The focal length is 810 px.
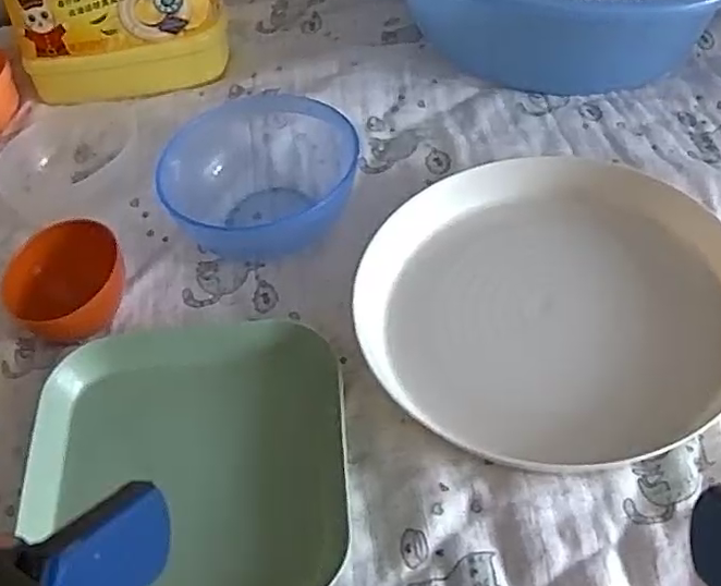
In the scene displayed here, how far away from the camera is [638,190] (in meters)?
0.42

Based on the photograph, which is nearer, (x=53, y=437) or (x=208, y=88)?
(x=53, y=437)

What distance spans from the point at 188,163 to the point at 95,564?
1.160 ft

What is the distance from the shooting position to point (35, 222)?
1.530 ft

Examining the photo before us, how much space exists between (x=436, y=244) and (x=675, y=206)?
130 millimetres

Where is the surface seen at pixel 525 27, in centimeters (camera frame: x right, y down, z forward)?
(8.9, -14.6, 42.3)

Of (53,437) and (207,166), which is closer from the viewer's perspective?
(53,437)

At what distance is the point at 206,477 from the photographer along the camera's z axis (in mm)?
358

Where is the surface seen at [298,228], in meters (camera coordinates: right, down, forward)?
(-0.030, -0.032, 0.395)

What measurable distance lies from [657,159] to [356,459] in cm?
24.2

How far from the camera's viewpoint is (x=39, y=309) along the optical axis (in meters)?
0.41

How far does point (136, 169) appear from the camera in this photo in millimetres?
482

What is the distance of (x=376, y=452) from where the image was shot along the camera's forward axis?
35.5cm

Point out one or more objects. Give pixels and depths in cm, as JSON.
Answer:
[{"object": "green square plate", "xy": [191, 449], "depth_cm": 36.7}, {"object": "white round plate", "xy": [561, 313], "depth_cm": 38.7}]

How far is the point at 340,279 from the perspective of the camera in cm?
41.8

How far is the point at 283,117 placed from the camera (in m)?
0.47

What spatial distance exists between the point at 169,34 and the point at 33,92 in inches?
5.17

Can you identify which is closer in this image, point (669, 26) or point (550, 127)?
point (669, 26)
